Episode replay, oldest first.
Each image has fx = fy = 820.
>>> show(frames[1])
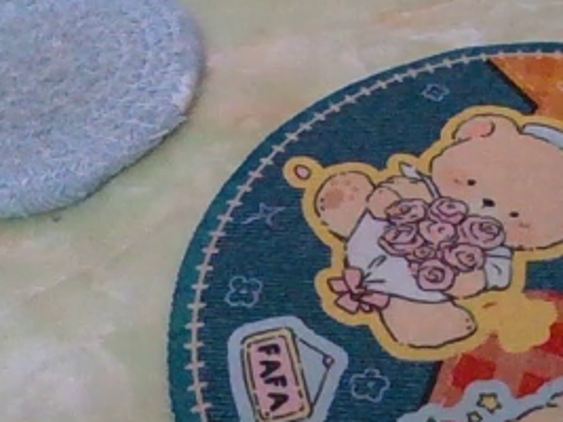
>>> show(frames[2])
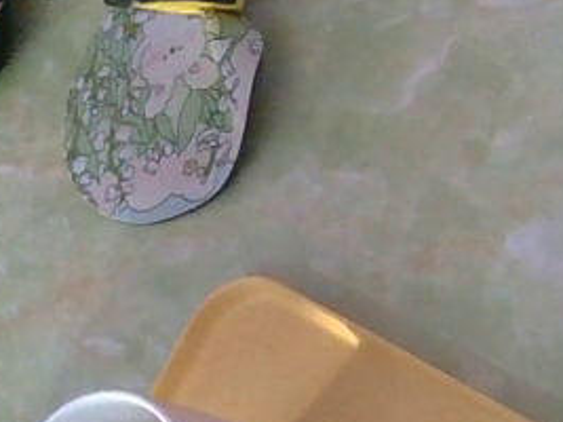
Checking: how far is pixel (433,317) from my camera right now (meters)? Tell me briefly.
The camera is 0.323 meters from pixel (433,317).
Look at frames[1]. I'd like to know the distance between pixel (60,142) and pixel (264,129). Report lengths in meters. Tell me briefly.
Around 0.059 meters.
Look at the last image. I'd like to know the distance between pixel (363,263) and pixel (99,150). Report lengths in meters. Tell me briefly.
Approximately 0.176 meters.
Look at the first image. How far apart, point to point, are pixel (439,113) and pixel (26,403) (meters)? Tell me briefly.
Just about 0.132 meters.
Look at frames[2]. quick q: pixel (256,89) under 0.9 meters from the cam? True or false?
true
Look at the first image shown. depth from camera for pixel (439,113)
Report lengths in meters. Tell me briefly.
Estimated at 0.231 meters.
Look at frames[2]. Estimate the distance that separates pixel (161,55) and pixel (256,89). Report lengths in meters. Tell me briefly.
roughly 0.054 meters
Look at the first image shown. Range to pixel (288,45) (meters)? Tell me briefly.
Pixel (288,45) sits about 0.266 meters away.
